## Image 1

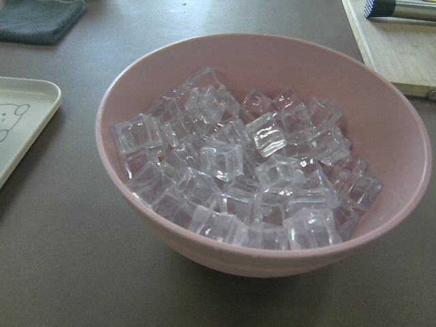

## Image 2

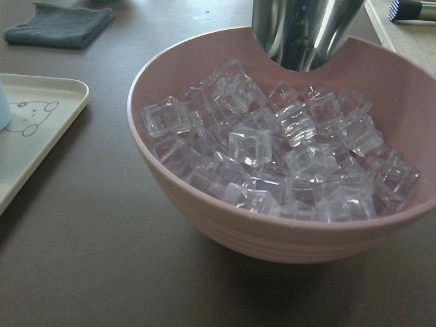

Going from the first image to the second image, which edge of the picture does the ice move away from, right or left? right
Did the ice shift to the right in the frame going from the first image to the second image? no
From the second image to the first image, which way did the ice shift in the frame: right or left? right
